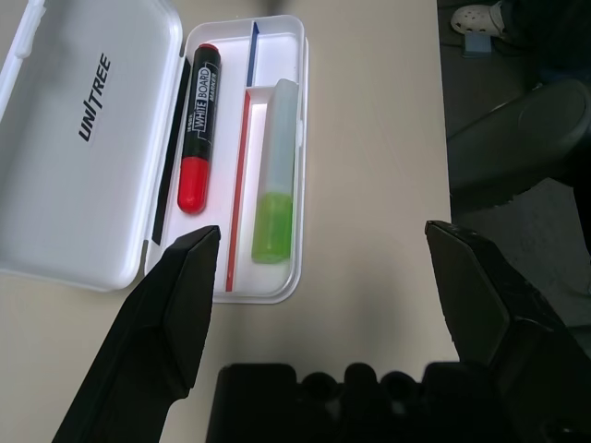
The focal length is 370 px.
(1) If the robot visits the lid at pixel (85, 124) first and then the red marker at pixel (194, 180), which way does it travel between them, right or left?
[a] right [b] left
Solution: [a]
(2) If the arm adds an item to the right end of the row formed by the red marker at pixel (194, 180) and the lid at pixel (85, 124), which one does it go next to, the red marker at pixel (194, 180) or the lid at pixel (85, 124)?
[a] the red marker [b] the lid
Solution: [a]
